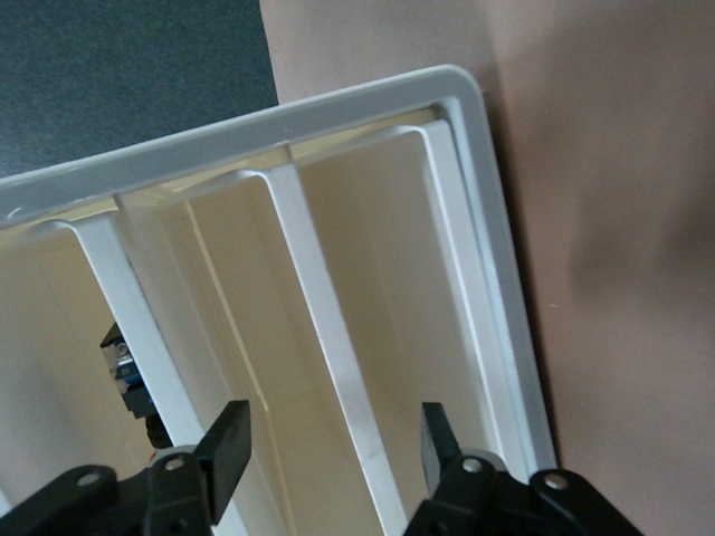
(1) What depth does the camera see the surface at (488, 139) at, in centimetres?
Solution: 18.1 centimetres.
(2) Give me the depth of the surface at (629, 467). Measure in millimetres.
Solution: It's about 173 millimetres away.
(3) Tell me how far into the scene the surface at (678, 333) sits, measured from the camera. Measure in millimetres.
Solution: Approximately 135 millimetres.
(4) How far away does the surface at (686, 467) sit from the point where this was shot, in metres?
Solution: 0.147 metres or so.
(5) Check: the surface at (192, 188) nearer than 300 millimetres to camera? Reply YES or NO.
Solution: YES
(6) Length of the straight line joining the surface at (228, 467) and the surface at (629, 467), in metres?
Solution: Looks like 0.155 metres.
